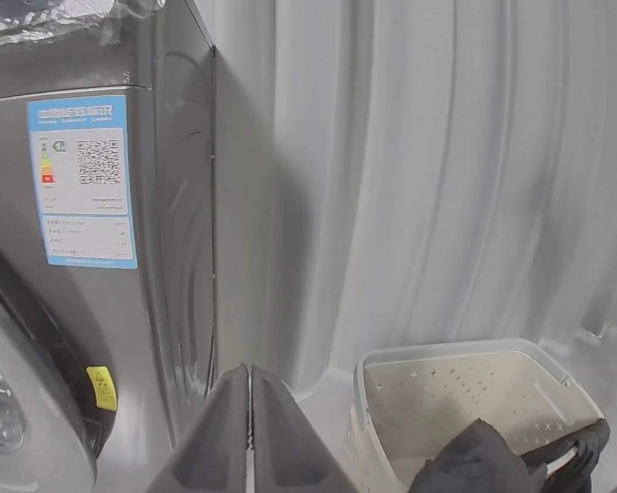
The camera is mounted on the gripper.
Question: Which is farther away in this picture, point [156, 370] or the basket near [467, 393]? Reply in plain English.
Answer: Looks like the basket near [467, 393].

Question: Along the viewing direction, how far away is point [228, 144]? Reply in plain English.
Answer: 54 centimeters.

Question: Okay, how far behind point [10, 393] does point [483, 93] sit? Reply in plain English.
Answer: Looks like 44 centimeters.

